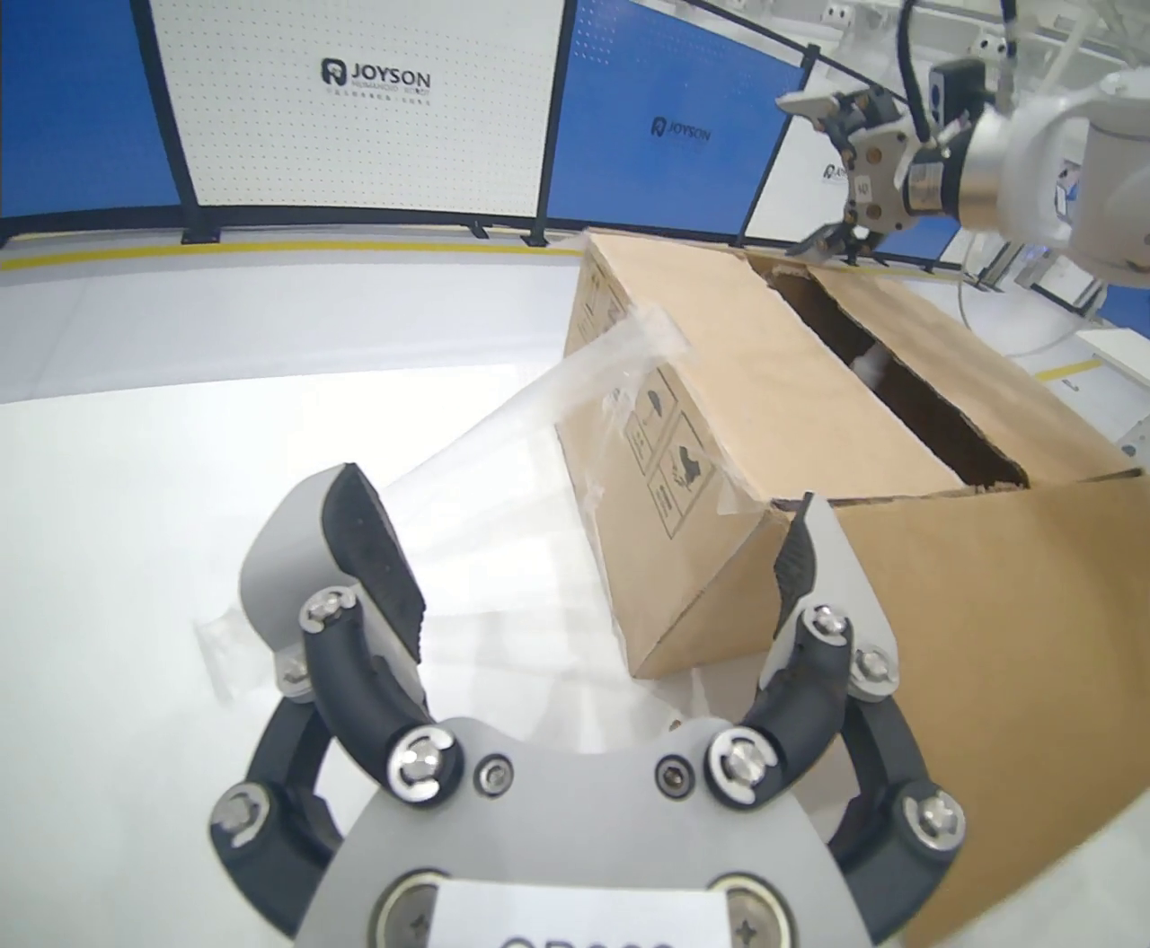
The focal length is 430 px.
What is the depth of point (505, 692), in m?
0.234
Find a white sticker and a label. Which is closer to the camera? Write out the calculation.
White sticker: pixel (473, 913), depth ≈ 4.9 cm
Label: pixel (924, 186), depth ≈ 26.3 cm
Depths: 4.9 < 26.3
Closer: white sticker
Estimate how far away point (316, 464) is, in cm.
31.0
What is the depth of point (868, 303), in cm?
30.8
